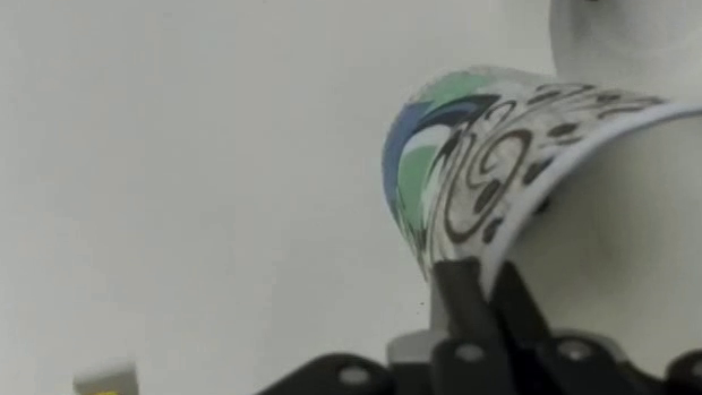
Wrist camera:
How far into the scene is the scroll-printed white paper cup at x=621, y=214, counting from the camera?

~22.6 cm

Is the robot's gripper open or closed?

Mostly closed, at the cup's rim

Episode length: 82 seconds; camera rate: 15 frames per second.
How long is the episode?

82 seconds

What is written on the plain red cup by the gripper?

The cup by the gripper isn't plain red; it is white with dark scrolls and blue and green patches.

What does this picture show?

A black gripper is at the rim of a patterned paper cup above a pale surface, with part of another white object at the top right and a small grey and yellow item at the bottom left.

